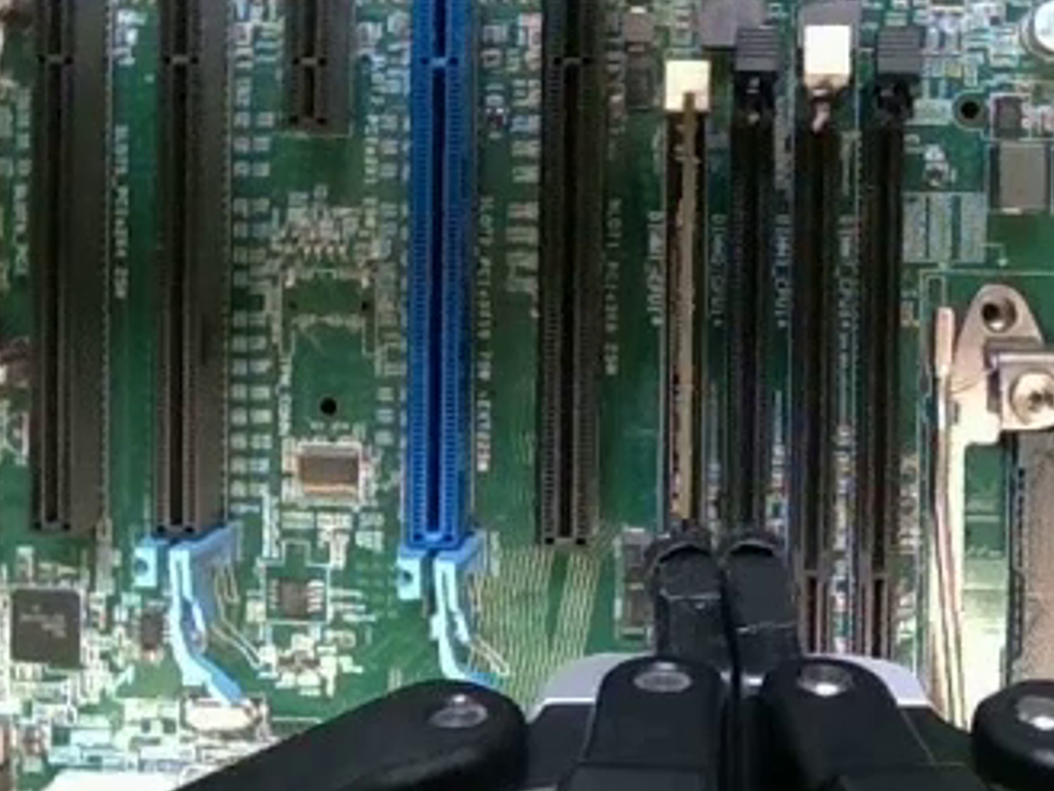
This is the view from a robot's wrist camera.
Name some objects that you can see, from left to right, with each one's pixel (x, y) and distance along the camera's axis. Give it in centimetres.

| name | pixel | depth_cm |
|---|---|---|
| black PCI slot | [687, 107] | 16.9 |
| black PCI slot | [751, 222] | 19.8 |
| black RAM slot | [815, 148] | 19.4 |
| black RAM slot | [889, 104] | 18.6 |

